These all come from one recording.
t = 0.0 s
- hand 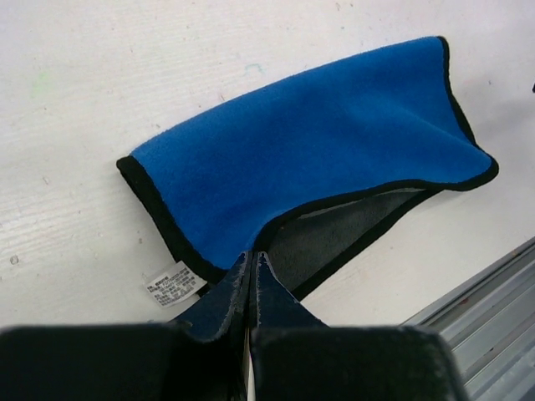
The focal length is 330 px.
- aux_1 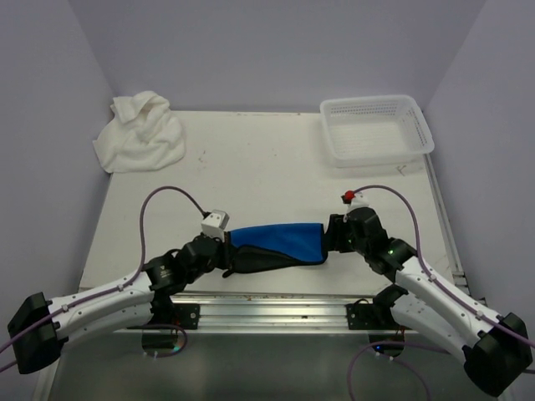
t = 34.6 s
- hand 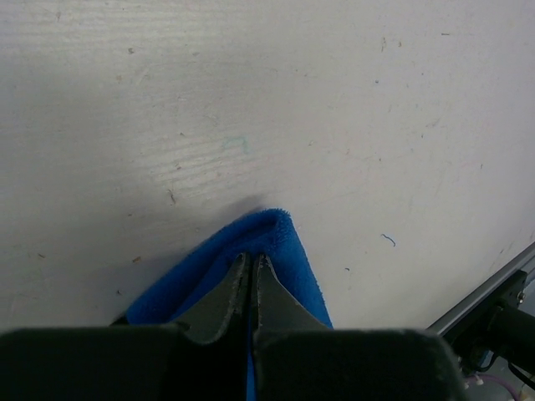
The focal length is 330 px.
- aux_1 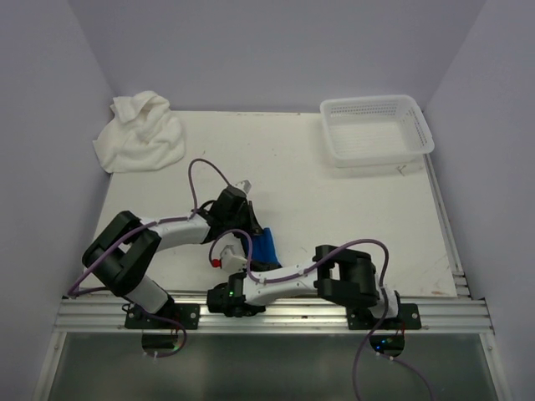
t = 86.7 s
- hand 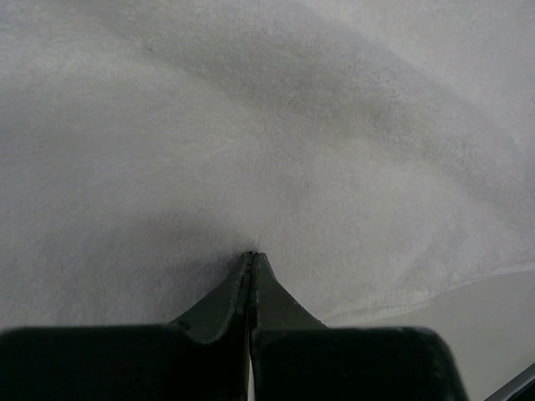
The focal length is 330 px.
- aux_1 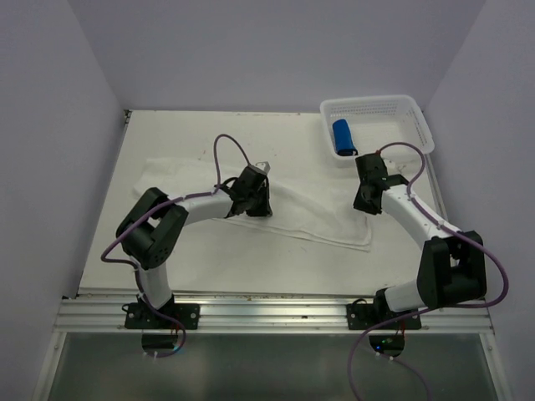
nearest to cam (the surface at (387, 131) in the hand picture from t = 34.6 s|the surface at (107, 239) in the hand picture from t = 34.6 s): The surface at (107, 239) in the hand picture from t = 34.6 s
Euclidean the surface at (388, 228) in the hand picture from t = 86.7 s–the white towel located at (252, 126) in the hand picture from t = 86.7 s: 9.8cm
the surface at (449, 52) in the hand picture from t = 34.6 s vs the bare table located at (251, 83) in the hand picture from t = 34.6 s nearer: The bare table located at (251, 83) in the hand picture from t = 34.6 s
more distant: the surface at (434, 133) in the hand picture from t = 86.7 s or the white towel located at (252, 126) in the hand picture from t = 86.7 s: The surface at (434, 133) in the hand picture from t = 86.7 s
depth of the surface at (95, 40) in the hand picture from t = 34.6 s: 10.6cm
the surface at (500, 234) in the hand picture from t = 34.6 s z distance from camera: 38.0cm
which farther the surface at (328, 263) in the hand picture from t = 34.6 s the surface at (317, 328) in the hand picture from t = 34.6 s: The surface at (328, 263) in the hand picture from t = 34.6 s
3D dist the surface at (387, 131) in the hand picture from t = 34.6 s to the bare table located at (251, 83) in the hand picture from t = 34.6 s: 10.3cm
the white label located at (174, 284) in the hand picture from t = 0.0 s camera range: 20.2cm
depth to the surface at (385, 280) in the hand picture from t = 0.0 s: 25.6cm
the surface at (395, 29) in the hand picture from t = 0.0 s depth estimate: 30.2cm
